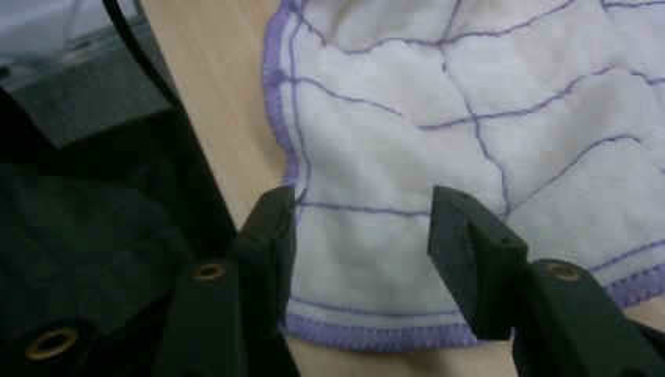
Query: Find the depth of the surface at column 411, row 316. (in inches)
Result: 4.4 in
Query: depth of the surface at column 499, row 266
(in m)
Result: 0.068 m
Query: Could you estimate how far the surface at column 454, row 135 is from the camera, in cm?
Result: 14.1 cm
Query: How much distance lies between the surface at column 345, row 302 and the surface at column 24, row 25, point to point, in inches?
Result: 39.1 in
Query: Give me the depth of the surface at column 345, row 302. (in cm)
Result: 11.5 cm
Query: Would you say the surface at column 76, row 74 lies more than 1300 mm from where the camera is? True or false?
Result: false
